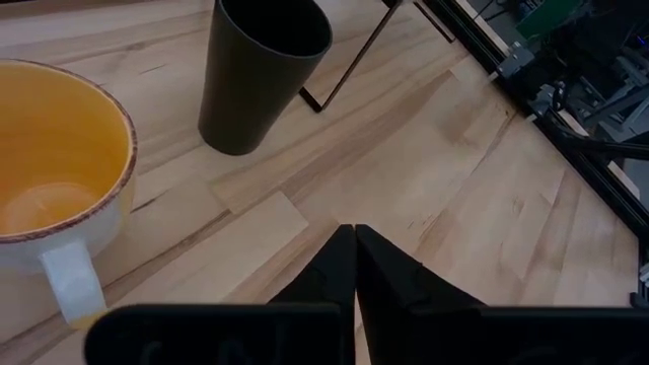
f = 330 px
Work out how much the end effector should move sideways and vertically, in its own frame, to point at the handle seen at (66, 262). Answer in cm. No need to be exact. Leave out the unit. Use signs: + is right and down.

[-12, 2]

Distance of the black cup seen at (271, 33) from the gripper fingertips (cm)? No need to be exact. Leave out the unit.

20

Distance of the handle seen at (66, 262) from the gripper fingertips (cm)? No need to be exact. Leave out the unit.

12

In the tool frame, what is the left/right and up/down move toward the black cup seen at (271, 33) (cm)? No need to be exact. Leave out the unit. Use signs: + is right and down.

[-5, -8]

